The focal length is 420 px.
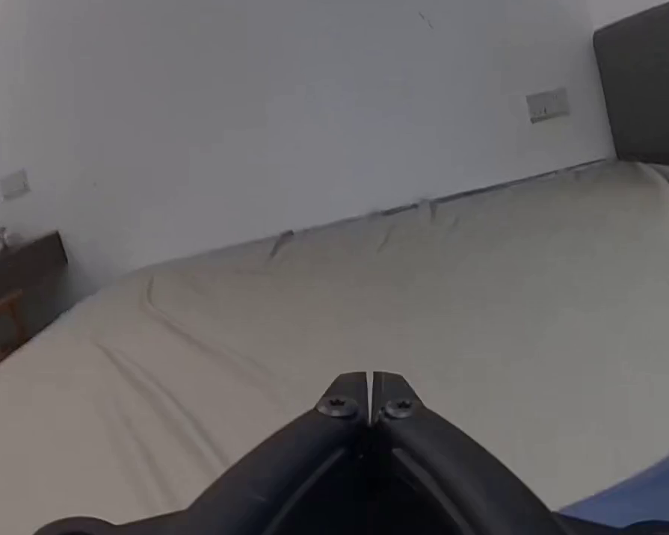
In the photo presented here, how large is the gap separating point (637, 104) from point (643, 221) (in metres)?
0.71

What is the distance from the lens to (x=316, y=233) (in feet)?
4.73

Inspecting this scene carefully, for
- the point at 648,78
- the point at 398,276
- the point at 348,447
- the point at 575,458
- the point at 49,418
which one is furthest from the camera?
the point at 648,78

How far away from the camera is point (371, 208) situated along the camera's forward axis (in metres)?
1.50

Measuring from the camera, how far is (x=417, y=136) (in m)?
1.42

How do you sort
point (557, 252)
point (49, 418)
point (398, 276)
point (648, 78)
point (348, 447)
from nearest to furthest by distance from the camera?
point (348, 447), point (49, 418), point (557, 252), point (398, 276), point (648, 78)

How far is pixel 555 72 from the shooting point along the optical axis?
4.355ft

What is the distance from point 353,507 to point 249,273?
1.13 m

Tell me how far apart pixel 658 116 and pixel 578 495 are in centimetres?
130.7

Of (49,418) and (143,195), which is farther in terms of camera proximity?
(143,195)

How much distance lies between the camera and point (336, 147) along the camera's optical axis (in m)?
1.44

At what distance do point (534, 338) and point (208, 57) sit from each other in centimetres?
137.1

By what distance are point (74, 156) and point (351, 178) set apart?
43.57 inches

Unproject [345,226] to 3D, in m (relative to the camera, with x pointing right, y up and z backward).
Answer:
(0.038, 0.140, -1.438)

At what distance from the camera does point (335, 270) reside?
40.74 inches

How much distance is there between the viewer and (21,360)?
0.89 m

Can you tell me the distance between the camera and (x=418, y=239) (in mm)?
1095

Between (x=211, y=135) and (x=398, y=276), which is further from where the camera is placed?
(x=211, y=135)

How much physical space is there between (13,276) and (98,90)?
30.01 inches

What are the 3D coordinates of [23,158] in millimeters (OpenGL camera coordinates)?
(-1330, 395, -1465)

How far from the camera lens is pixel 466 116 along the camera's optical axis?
1.39 metres

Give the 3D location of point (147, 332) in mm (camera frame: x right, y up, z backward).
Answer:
(-425, -160, -920)

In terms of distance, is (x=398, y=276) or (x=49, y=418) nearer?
(x=49, y=418)
